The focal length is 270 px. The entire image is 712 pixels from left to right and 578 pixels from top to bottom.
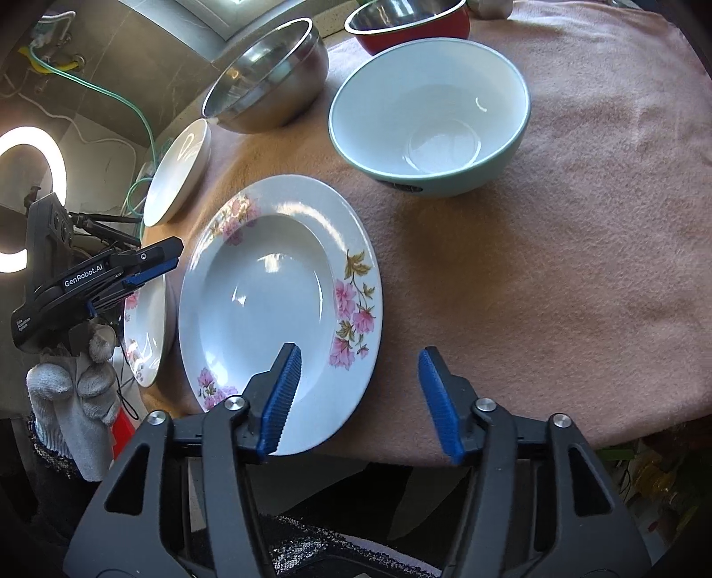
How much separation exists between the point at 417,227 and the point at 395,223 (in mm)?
14

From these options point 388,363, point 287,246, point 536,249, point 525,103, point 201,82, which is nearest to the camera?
point 525,103

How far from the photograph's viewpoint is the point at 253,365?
191 mm

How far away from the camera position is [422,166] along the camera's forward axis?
14.8 centimetres

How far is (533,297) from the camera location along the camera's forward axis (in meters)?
0.126

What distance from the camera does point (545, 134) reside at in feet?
0.433

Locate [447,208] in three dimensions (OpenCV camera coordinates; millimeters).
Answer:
(54, -44, 156)

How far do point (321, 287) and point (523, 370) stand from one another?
13.1cm

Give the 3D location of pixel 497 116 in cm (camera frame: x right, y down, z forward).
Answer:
(7.5, -8.8, 11.3)

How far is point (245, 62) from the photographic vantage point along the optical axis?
0.223 metres

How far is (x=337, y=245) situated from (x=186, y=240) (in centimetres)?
24.0

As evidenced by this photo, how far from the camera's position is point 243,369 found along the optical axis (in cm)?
19.3

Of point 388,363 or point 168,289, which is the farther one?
point 168,289

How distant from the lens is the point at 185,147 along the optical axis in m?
0.345

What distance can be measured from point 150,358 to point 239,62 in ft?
1.283

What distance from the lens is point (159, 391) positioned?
280 mm

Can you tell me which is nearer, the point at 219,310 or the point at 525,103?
the point at 525,103
